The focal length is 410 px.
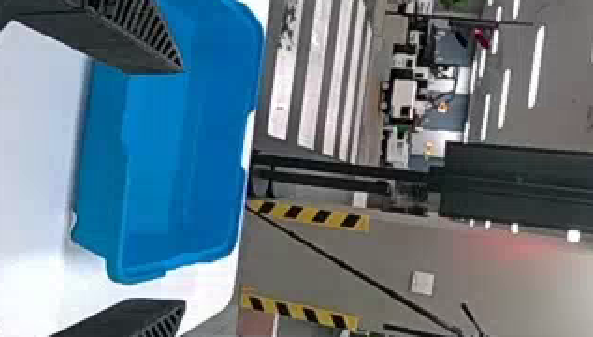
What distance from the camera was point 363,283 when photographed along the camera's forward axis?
250.3 centimetres

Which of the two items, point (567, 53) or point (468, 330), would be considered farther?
point (567, 53)

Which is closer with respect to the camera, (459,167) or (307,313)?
(459,167)

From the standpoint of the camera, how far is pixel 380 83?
803.8 cm

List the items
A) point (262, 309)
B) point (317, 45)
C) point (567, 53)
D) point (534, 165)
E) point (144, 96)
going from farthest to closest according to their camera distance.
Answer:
point (567, 53) > point (317, 45) > point (262, 309) > point (534, 165) > point (144, 96)

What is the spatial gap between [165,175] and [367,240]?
2.124m

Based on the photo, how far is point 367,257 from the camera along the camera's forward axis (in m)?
2.508

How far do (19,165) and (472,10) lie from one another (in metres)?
9.311

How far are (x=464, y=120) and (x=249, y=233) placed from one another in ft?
21.529

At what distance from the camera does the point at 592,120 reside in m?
3.957

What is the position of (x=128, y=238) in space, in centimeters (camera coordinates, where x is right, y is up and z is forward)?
(-18.9, -8.0, 47.4)

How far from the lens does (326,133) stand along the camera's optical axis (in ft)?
14.901

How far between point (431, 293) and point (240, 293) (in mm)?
1250

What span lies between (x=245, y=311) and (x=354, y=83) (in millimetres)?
3789

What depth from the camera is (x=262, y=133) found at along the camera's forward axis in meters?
2.845

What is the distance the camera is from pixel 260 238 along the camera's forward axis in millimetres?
2740

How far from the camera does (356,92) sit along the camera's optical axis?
587.8 cm

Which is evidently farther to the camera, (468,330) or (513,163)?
(468,330)

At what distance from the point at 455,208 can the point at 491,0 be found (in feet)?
26.050

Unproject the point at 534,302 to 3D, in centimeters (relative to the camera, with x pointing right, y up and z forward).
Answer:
(137.0, -77.2, 219.3)

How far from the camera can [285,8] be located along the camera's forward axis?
2.900 metres

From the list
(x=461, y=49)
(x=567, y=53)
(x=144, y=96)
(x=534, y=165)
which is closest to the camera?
(x=144, y=96)

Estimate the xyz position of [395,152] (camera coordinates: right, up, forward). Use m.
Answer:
(2.119, 0.337, 8.511)
